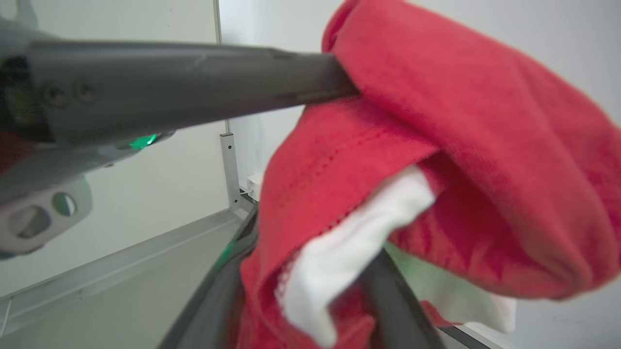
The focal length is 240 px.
(1) Now find how far the surface at (298, 62) is from the surface at (162, 203). Report lengths in inches. Leave out the unit.
Solution: 31.2
(2) How far is the surface at (162, 191) beyond the surface at (298, 62) as seen from the camera? Report lengths in inches. Leave out the unit.
Solution: 25.3
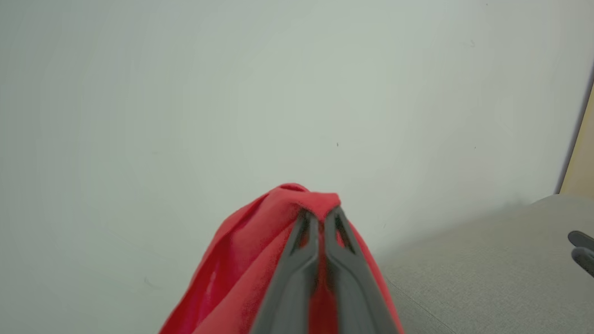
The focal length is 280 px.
(3) Now find how far the surface at (409, 144) is from the surface at (22, 329). Report lengths in inches. Leave out the unit.
Solution: 34.5
